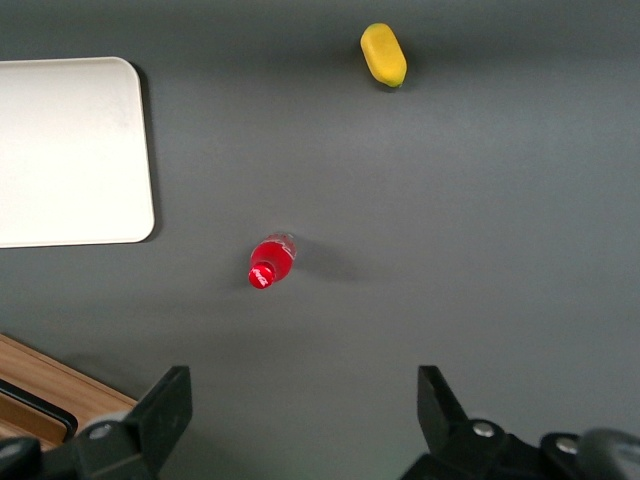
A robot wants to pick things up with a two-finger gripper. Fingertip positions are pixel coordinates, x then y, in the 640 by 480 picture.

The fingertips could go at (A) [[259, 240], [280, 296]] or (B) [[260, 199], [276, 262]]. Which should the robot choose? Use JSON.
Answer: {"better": "A", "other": "finger_hits_object"}

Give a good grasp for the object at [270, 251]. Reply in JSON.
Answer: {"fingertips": [[260, 238], [278, 298]]}

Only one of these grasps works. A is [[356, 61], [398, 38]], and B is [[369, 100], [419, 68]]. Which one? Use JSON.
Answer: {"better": "A", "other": "slips"}

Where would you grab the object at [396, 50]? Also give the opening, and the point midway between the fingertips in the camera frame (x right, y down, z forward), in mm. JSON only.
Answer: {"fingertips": [[361, 32], [405, 84]], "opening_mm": 90, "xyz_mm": [79, -245, 515]}

